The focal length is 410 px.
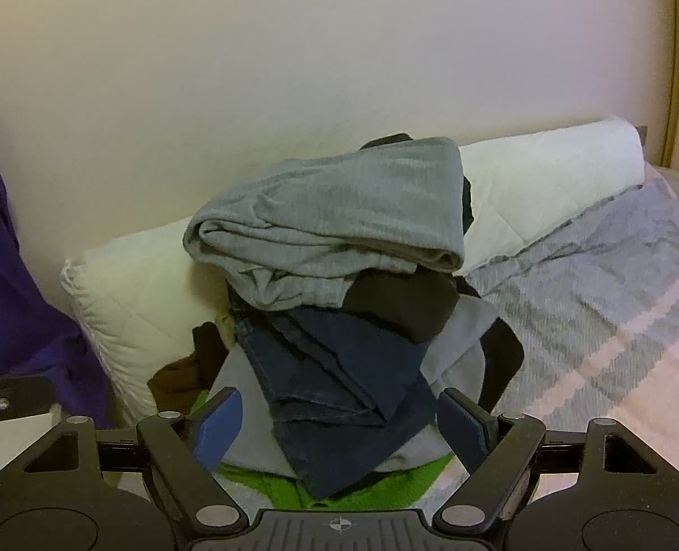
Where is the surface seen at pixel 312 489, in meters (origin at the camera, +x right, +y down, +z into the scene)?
(-0.033, 0.256, 0.452)

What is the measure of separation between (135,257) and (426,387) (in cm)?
46.9

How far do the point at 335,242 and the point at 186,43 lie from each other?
0.394 metres

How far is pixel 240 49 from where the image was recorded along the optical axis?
0.575 metres

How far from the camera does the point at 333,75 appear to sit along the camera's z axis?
646 millimetres

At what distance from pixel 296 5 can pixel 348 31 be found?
10.0 centimetres

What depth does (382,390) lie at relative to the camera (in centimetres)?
46.4

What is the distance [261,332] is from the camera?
0.552 metres

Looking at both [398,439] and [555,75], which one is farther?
[555,75]

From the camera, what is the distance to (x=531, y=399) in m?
0.573

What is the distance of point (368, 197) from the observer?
20.93 inches

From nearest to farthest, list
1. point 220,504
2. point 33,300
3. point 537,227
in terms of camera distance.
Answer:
1. point 220,504
2. point 33,300
3. point 537,227

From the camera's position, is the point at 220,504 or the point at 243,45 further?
the point at 243,45

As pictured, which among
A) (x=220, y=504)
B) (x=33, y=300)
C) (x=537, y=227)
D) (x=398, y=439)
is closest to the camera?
(x=220, y=504)

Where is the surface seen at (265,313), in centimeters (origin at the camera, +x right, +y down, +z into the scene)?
(-9.7, 5.0, 54.0)

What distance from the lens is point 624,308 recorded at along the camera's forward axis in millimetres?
684

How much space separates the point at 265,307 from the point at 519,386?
40.6cm

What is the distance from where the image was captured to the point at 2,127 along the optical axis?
465 millimetres

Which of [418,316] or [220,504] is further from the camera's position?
[418,316]

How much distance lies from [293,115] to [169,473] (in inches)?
26.25

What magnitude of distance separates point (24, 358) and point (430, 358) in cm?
74.0

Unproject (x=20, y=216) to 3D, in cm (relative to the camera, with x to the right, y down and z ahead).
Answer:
(-53.8, -10.9, 54.6)

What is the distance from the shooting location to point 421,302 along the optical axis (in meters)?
0.504
